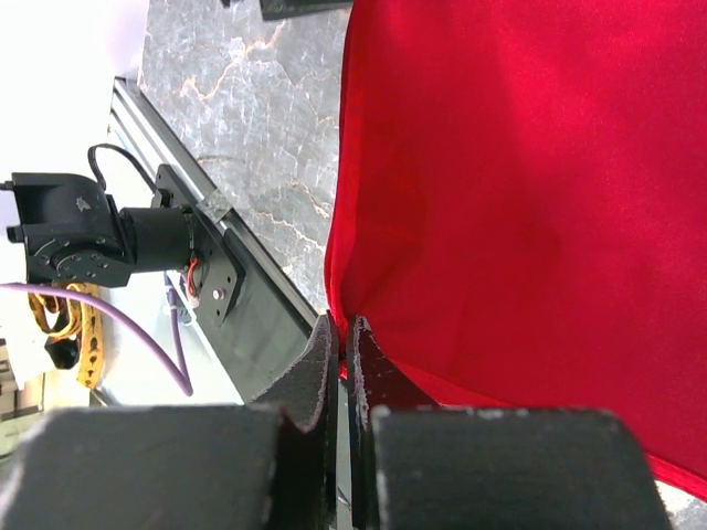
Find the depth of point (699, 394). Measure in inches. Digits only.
6.0
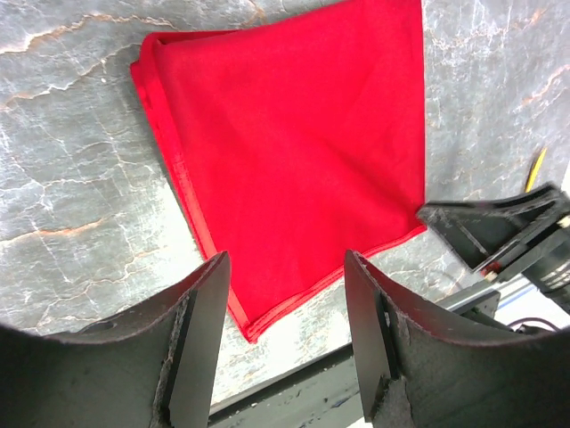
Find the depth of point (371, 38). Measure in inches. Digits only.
10.7
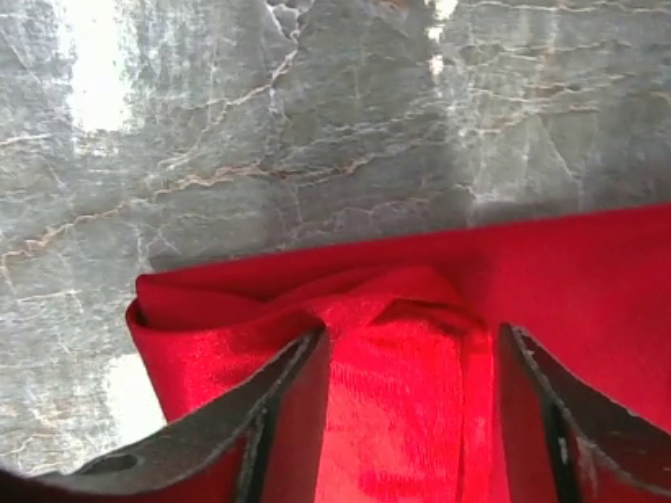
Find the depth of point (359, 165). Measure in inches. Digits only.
5.7
